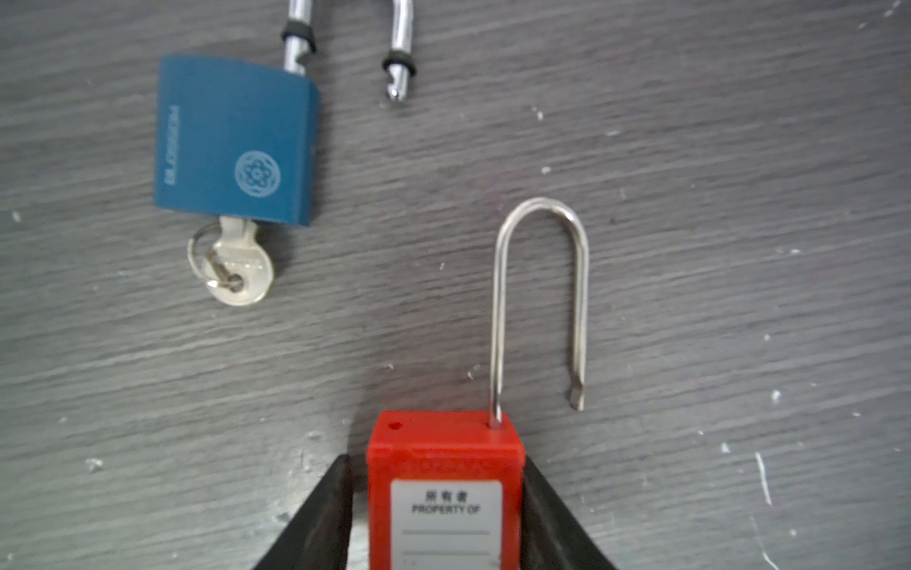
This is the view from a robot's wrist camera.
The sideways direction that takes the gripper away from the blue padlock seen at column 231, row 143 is right.
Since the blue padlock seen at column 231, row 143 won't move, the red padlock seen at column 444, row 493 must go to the left in the image to meet it.
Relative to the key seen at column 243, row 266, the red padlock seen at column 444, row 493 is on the right in the image.
